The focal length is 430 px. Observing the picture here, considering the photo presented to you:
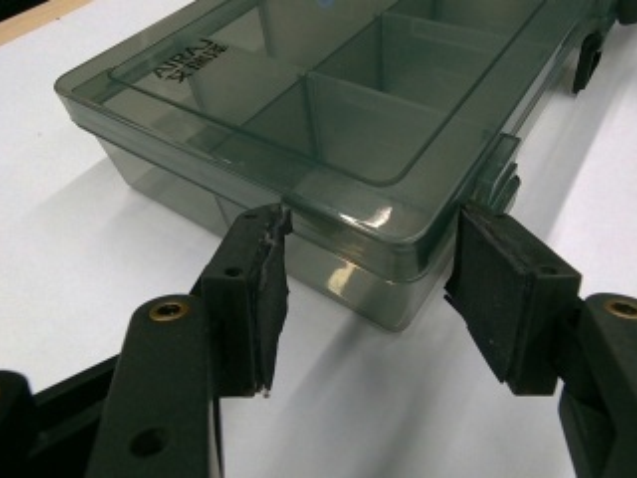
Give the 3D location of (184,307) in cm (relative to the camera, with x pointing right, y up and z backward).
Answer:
(-2.2, -1.1, -7.1)

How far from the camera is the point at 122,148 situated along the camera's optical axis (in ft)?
0.455

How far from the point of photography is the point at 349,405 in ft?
0.380

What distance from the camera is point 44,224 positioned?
0.571 ft

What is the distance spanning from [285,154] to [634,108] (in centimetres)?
16.7

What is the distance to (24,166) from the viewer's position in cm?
19.9

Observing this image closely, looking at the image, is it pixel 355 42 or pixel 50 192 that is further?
pixel 50 192

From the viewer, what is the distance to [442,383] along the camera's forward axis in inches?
4.57

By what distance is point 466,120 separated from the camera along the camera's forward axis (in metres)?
0.104

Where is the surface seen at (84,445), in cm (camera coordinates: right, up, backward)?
(-3.3, -2.9, -6.2)

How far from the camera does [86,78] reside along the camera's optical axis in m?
0.144

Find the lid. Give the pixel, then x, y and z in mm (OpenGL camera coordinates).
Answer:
[319,88], at (0, 44, -127)

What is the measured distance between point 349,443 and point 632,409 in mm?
74

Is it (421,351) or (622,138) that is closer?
(421,351)

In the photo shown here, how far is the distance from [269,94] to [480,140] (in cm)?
6.2

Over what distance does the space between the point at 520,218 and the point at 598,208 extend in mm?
28

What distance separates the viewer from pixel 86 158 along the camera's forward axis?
0.197 m

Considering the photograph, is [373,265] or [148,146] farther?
[148,146]
